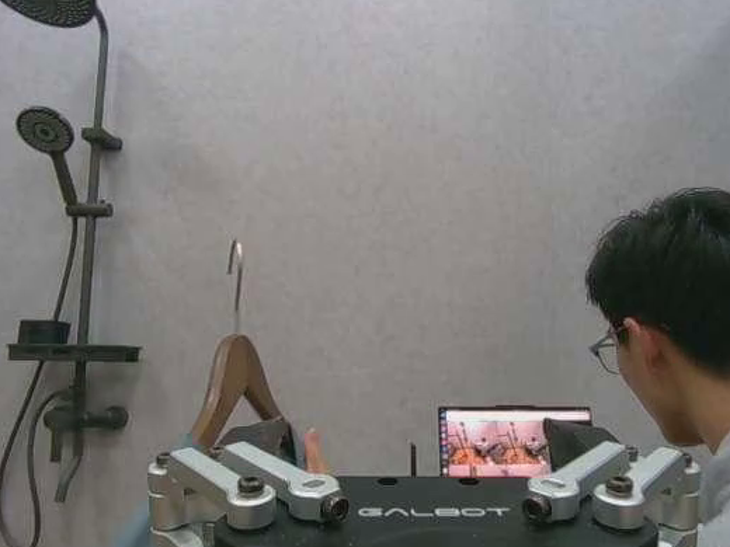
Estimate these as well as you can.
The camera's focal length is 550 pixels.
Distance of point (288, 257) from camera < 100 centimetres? nope
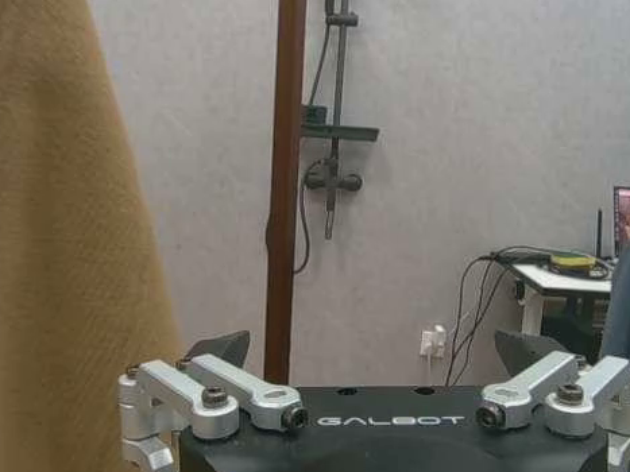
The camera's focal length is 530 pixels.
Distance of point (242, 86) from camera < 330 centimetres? yep
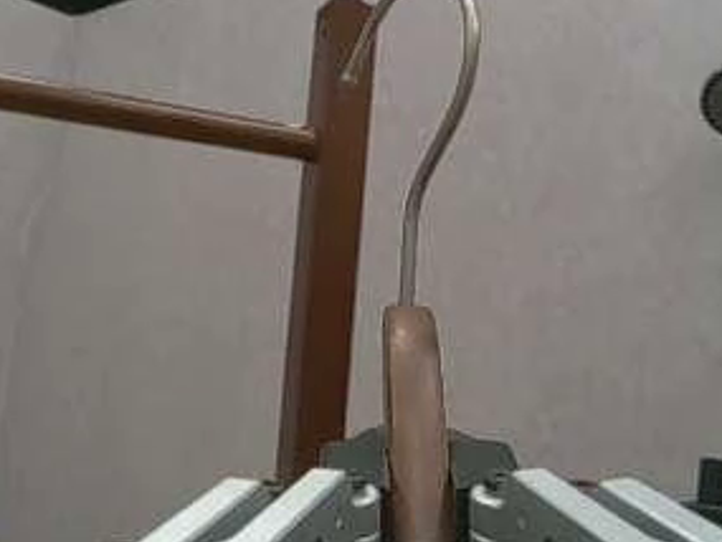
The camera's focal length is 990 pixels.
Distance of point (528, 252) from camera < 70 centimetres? nope
